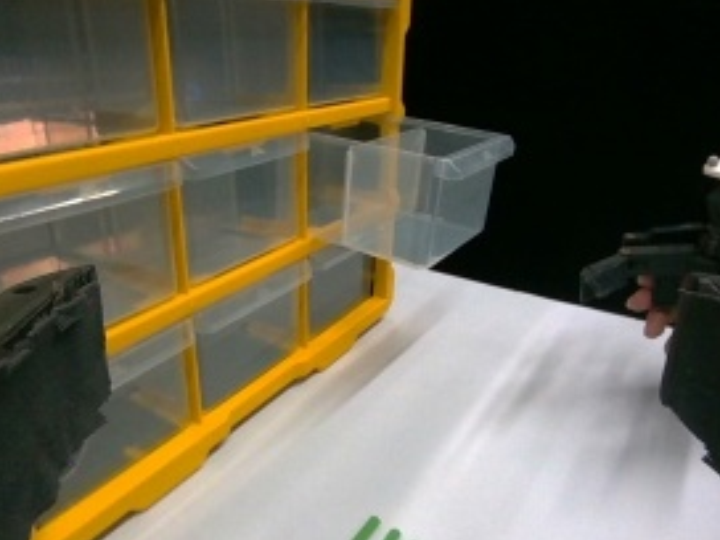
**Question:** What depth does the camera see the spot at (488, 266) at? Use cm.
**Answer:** The depth is 146.5 cm.

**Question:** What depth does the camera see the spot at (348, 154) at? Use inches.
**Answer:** 15.7 in from the camera.

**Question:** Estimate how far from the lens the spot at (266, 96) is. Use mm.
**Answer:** Close to 372 mm.

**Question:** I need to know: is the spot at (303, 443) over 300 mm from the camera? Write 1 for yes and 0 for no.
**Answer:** 1

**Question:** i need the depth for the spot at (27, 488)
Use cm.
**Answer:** It's about 7.0 cm away.

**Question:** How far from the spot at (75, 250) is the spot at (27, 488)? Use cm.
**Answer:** About 23.0 cm.

